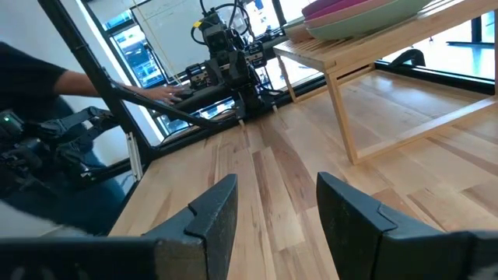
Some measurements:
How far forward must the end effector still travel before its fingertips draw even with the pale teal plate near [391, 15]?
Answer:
approximately 258 mm
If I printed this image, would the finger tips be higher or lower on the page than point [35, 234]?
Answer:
higher
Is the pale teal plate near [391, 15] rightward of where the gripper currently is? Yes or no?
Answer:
yes
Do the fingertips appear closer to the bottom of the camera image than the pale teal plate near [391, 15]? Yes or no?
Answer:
yes
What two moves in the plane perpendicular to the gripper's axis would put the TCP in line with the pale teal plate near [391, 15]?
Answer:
right 165 mm and up 93 mm
